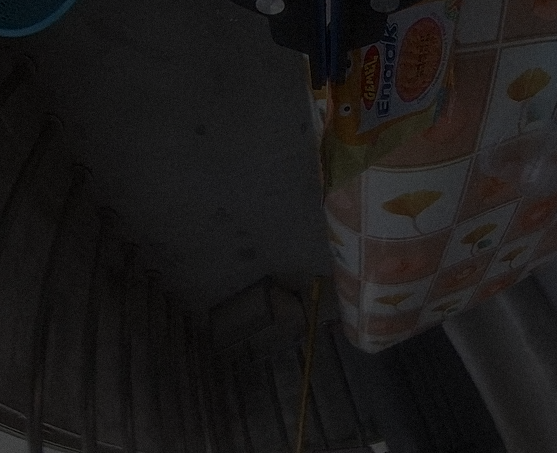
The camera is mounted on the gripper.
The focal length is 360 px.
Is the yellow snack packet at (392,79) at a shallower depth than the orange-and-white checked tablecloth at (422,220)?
yes
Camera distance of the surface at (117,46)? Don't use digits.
twenty-three inches
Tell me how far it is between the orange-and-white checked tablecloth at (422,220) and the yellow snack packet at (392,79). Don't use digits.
eight inches
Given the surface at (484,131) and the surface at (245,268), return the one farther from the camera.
the surface at (245,268)
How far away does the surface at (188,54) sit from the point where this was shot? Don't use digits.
twenty-five inches
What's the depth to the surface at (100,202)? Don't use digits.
thirty-four inches
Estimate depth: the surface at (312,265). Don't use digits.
forty-eight inches
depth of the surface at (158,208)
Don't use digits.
thirty-six inches
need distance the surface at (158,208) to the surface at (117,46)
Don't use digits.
seventeen inches
